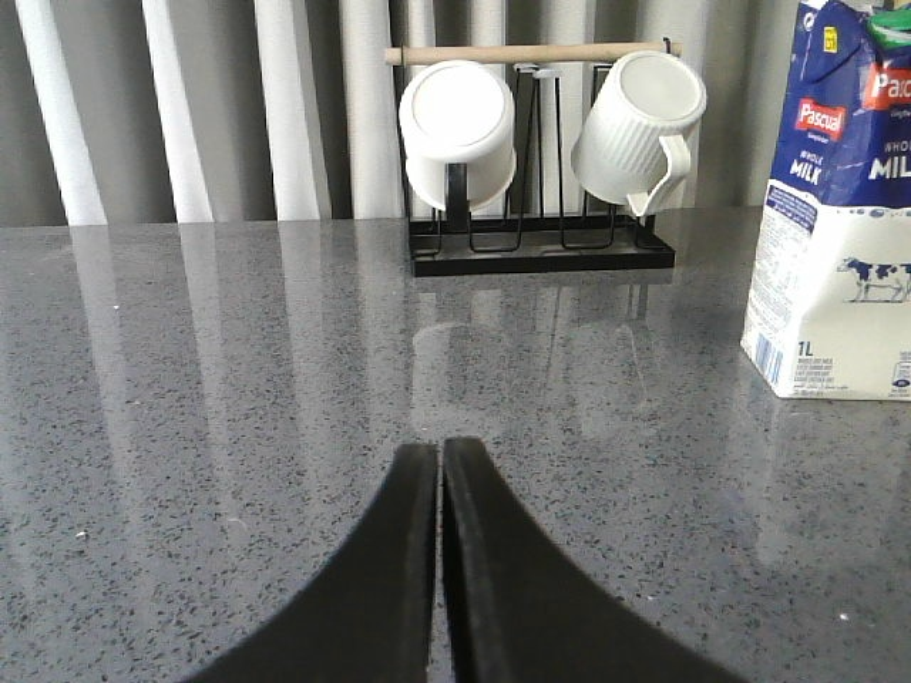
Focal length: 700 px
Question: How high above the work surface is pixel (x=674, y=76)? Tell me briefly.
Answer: Its height is 15.3 cm.

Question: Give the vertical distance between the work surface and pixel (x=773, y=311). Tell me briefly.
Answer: Its height is 4.1 cm.

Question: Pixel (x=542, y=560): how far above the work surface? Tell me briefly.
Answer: Its height is 14.1 cm.

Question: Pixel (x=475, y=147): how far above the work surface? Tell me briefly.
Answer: Its height is 11.0 cm.

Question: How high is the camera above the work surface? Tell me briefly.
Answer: The camera is at 19.6 cm.

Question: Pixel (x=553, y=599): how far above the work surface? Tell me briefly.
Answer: Its height is 14.2 cm.

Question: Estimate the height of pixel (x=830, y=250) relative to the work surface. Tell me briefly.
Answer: Its height is 8.6 cm.

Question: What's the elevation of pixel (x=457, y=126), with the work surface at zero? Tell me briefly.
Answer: Its height is 12.4 cm.

